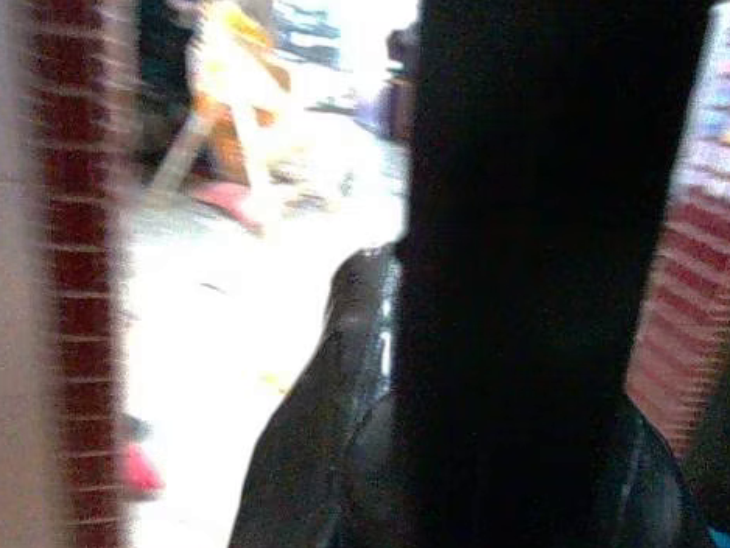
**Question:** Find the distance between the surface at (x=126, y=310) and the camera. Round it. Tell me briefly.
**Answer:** Close to 27 in.

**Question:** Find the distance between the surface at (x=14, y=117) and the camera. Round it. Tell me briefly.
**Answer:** Close to 23 in.

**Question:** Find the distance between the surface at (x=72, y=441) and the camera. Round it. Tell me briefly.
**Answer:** Close to 29 in.

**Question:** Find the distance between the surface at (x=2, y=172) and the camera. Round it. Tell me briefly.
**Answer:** Close to 24 in.

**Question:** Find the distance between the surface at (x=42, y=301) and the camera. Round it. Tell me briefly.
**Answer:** Close to 26 in.

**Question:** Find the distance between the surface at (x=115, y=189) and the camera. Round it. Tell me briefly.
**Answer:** Close to 24 in.

